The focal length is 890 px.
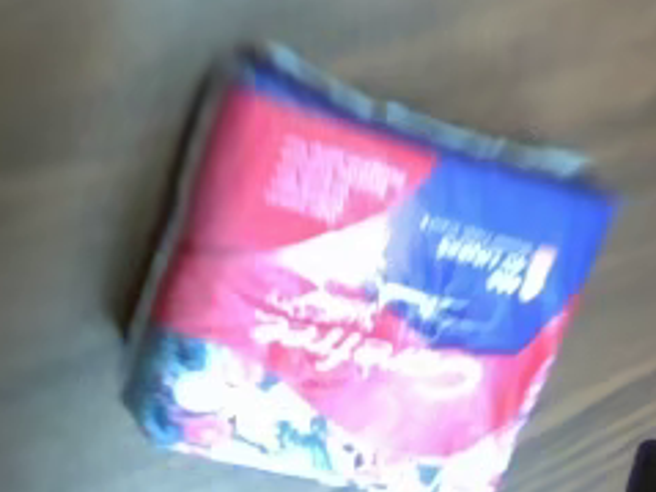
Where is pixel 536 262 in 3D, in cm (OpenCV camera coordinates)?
(6.5, 0.5, 28.8)

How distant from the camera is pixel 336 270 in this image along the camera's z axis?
0.272 m

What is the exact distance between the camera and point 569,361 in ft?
1.225

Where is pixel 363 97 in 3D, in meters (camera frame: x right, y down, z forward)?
(0.012, -0.052, 0.308)

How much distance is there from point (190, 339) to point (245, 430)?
0.117ft

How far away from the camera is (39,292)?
12.14 inches

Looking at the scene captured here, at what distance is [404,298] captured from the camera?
11.03 inches

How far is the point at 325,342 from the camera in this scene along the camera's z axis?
27.9 cm

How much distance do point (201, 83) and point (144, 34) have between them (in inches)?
1.01

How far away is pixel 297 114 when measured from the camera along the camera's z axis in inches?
10.05

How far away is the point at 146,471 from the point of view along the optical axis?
1.121 feet

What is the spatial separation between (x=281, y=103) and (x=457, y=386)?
0.110 meters

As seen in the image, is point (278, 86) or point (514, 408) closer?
point (278, 86)

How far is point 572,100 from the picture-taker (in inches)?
13.23

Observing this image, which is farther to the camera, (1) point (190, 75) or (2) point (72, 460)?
(2) point (72, 460)

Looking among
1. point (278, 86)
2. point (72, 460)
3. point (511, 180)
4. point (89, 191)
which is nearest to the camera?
point (278, 86)

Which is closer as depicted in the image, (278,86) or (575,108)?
(278,86)

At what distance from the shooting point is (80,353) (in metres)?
0.320

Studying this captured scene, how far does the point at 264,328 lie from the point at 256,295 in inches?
0.44

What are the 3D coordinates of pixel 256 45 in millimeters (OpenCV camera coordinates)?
(-25, -68, 300)

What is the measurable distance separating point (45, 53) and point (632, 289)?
244mm

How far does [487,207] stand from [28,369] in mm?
170

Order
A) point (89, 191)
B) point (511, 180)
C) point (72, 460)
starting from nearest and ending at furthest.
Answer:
point (511, 180)
point (89, 191)
point (72, 460)
